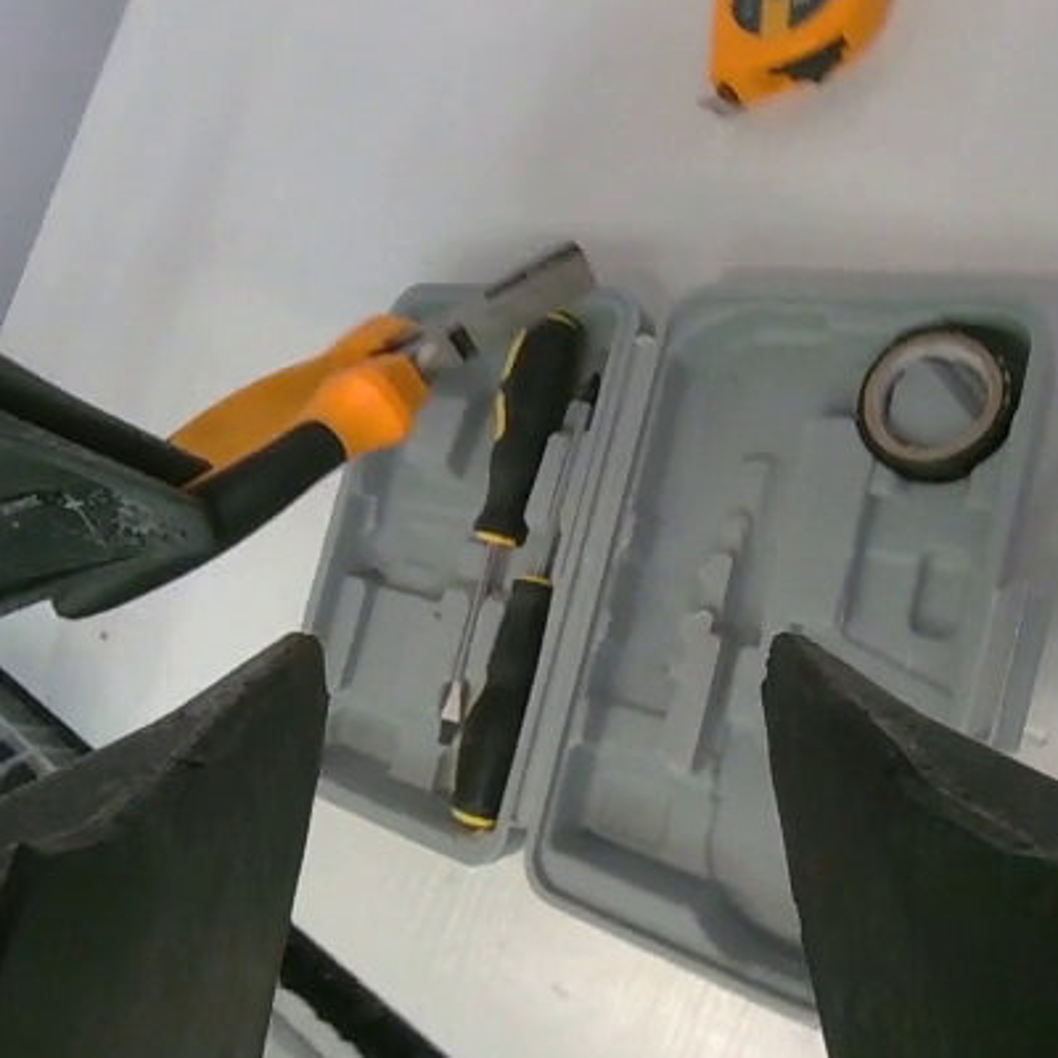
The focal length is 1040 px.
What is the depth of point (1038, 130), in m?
0.306
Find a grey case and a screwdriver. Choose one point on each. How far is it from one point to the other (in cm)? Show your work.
Grey case: at (733, 517), depth: about 32.5 cm
Screwdriver: at (498, 715), depth: about 33.9 cm
Gap in the image plane: about 9.9 cm
Depth gap = 33.9 - 32.5 = 1.4 cm
Straight-line distance = sqrt(gap in the image plane^2 + depth gap^2) = sqrt(9.9^2 + 1.4^2) = 10.0 cm
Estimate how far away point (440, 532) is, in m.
0.397
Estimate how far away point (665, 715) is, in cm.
32.5
